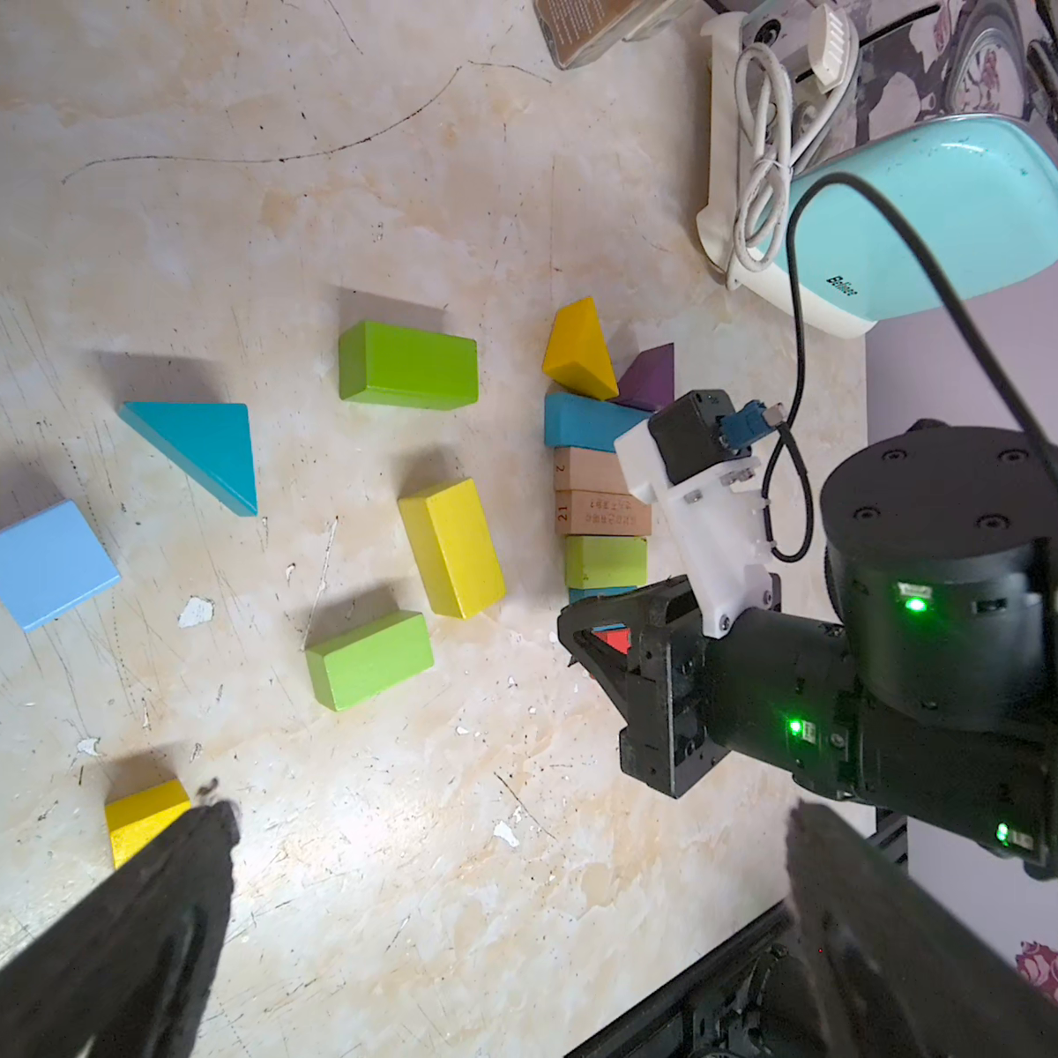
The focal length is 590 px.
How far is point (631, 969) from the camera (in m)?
0.392
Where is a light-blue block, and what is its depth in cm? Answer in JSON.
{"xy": [43, 563], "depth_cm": 18.6}
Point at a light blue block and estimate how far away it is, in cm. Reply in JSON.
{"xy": [584, 424], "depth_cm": 36.0}
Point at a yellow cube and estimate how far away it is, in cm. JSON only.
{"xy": [443, 516], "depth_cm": 27.9}
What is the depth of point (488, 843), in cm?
32.5
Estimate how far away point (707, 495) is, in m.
0.247
